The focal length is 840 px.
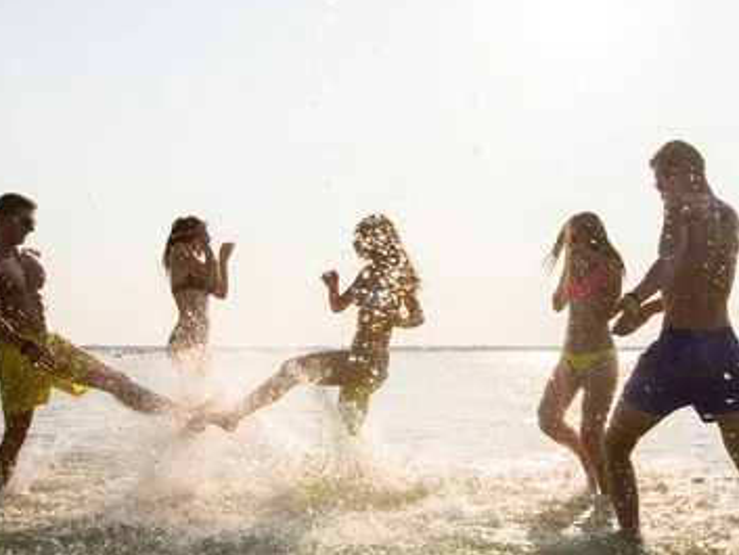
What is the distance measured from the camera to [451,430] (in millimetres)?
14555

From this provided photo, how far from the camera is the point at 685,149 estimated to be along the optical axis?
4918 millimetres

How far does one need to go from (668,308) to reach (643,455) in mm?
6516

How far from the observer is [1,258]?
668cm

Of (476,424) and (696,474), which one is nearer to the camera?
(696,474)

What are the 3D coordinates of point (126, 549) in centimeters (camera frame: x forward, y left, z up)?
(506, 143, -162)

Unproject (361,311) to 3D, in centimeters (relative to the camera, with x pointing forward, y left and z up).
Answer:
(730, 7, -29)

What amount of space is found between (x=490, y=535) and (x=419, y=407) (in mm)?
16382

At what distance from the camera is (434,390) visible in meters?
32.5

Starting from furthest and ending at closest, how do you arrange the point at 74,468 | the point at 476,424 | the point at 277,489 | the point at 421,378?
the point at 421,378 → the point at 476,424 → the point at 74,468 → the point at 277,489

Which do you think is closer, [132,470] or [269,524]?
[269,524]

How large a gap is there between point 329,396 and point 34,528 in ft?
9.61

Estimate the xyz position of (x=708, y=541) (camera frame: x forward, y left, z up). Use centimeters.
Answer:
(522, -218, -170)

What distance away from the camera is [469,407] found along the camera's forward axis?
70.8ft

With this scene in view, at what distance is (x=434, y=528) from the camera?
18.3 feet

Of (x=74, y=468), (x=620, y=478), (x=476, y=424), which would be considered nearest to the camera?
(x=620, y=478)

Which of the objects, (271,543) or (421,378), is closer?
(271,543)

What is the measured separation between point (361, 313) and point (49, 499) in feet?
9.73

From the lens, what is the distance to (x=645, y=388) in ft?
15.5

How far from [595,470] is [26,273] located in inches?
195

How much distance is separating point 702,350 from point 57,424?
14.3 meters

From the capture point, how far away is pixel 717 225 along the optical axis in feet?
15.5

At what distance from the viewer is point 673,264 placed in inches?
175
